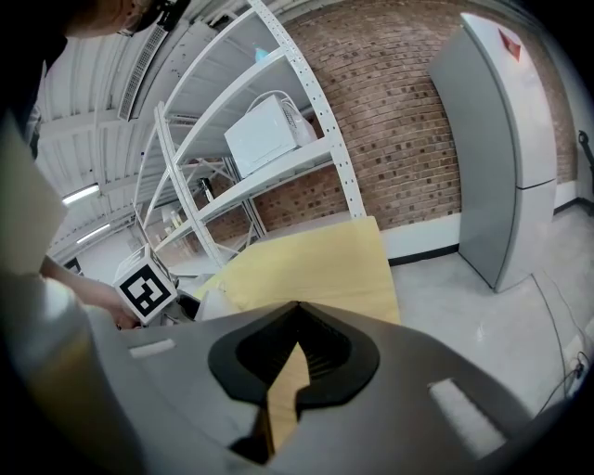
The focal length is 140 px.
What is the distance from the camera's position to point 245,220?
150.0cm

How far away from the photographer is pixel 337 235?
0.423 m

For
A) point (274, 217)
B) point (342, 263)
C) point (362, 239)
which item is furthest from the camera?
point (274, 217)

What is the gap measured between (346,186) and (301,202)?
791 millimetres

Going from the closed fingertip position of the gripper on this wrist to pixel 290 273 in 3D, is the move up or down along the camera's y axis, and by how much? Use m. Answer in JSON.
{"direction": "down", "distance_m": 0.048}

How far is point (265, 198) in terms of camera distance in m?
1.305

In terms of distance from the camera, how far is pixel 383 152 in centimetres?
83.4

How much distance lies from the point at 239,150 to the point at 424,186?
48.10 inches

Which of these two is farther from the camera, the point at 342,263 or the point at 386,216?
the point at 386,216

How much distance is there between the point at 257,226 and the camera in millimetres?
1362

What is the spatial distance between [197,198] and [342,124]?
6.206ft

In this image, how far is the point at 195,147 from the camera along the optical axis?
0.661 meters

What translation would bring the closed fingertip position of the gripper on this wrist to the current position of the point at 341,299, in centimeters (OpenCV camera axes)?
(7.1, 5.5, 10.5)

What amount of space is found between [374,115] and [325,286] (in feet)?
3.750

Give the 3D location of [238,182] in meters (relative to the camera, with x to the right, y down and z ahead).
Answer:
(-0.609, -0.489, 1.232)

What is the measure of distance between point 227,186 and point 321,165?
1057mm

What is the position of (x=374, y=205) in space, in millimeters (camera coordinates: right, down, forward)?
(573, -218, 1018)

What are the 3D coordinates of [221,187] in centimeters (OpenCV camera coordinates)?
(-92.4, -52.2, 144.2)

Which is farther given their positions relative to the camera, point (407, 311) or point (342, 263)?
point (407, 311)

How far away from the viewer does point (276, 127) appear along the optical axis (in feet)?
1.445

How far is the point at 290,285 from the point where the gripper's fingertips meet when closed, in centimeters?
20.5

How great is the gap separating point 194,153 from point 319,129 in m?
0.906

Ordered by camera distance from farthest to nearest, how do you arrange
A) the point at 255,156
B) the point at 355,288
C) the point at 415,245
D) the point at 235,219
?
1. the point at 235,219
2. the point at 415,245
3. the point at 255,156
4. the point at 355,288

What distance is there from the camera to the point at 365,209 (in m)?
1.057

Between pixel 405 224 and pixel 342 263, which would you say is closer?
pixel 342 263

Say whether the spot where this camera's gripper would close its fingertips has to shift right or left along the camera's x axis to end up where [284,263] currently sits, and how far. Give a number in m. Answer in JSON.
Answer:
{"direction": "left", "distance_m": 0.043}

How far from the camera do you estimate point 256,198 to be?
4.399ft
